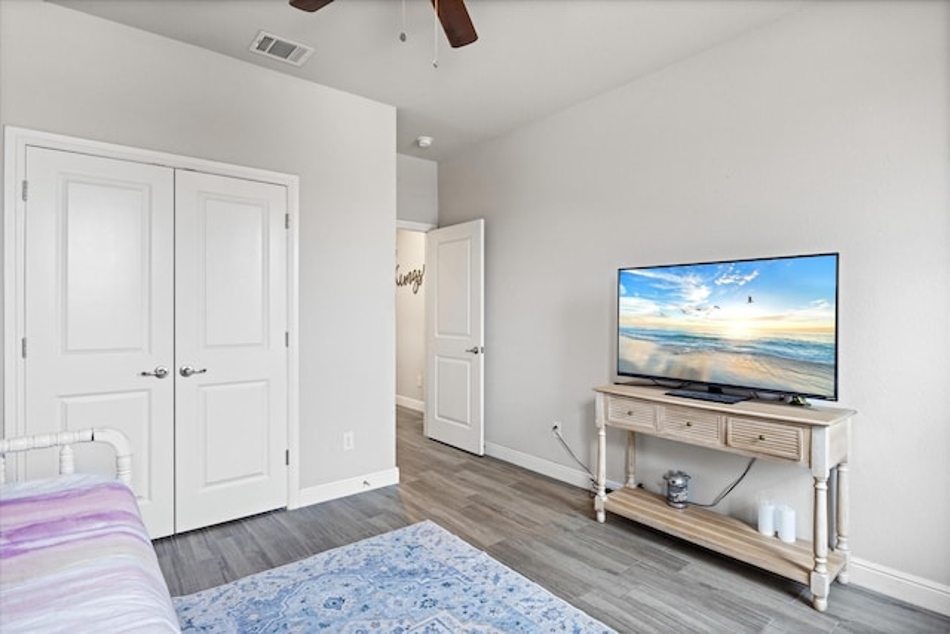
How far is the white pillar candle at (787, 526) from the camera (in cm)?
242.6
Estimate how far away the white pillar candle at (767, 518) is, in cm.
249.6
